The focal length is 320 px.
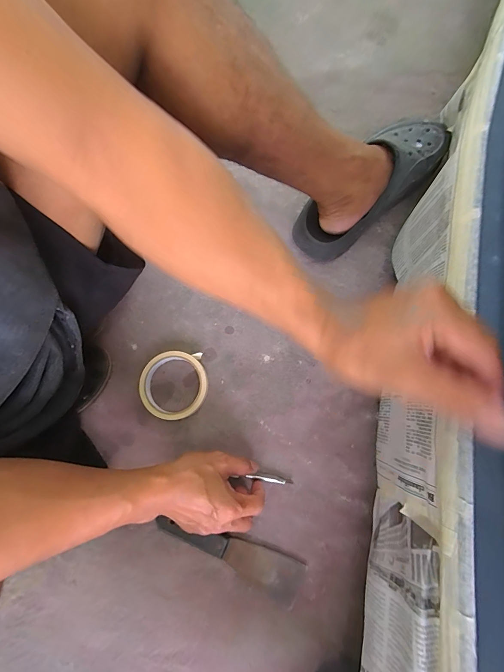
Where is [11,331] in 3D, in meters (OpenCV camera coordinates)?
(-0.200, -0.004, 0.262)

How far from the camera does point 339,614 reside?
1.268 feet

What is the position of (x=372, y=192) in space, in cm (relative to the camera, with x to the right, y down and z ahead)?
(16.3, -19.4, 42.8)

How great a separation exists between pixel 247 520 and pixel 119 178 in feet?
1.246

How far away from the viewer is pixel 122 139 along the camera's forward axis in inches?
7.79

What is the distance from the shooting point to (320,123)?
36.9cm

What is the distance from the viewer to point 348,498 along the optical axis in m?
0.416

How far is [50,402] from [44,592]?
0.253 metres

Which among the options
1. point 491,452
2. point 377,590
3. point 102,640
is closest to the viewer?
point 491,452

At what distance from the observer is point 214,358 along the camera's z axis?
0.465 m

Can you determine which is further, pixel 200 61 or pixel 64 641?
pixel 64 641

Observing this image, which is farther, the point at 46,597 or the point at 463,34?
the point at 463,34

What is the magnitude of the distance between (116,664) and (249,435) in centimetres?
30.6

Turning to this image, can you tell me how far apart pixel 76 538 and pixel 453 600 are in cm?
30.4

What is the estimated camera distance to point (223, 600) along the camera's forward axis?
388 millimetres

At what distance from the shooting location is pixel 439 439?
0.842ft

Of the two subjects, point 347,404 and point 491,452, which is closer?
point 491,452

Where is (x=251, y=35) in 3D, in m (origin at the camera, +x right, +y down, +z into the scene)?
(-0.001, -0.287, 0.301)

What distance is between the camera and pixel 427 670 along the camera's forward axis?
0.798 feet

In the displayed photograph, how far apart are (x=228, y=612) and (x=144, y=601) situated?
0.343ft

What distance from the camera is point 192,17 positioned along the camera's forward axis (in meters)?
0.259

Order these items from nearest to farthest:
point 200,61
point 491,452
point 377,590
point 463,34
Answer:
1. point 491,452
2. point 200,61
3. point 377,590
4. point 463,34

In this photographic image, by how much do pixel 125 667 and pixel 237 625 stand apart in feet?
0.465
